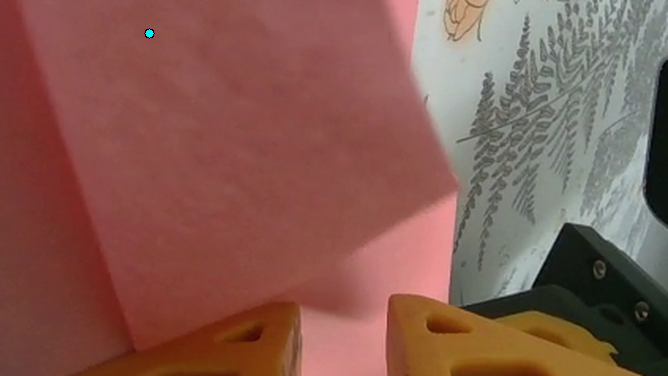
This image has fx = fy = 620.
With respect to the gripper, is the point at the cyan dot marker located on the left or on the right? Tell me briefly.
Confirmed: left.
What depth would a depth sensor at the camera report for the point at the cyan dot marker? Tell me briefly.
5.9 cm from the camera.
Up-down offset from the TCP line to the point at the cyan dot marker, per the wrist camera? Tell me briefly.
Estimate: 5.2 cm up.
